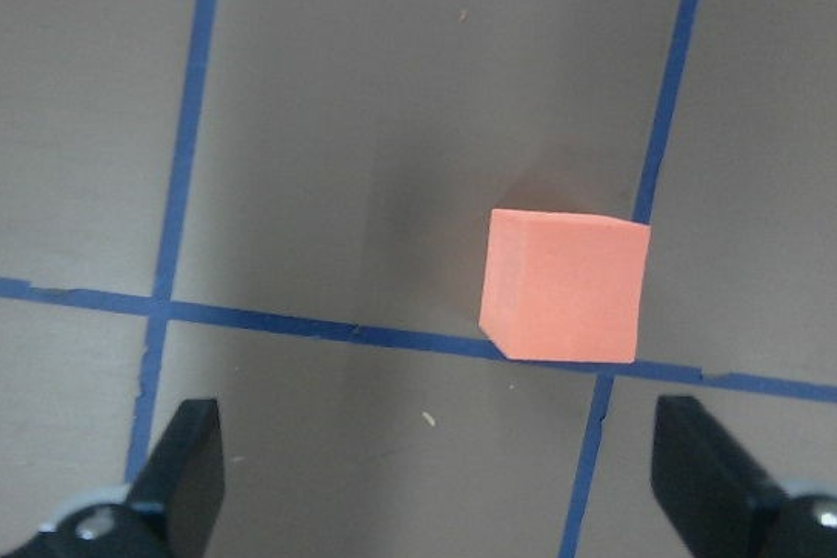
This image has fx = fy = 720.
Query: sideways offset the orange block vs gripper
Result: right 2.6 inches
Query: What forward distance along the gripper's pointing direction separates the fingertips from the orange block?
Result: 6.4 inches
